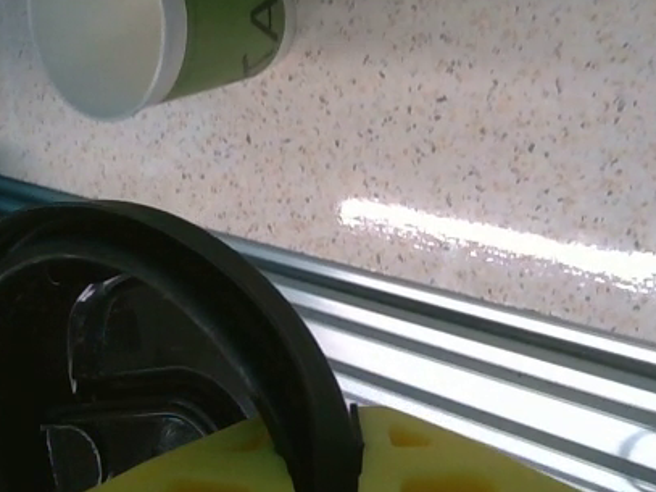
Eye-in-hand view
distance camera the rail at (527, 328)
Maybe 31.4 cm.

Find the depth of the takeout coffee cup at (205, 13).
Approximately 25.9 cm.

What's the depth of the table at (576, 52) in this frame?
I'd estimate 26.4 cm.

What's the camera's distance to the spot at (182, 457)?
7.6 cm or so.

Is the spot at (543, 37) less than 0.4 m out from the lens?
Yep.

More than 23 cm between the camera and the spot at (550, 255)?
Yep.

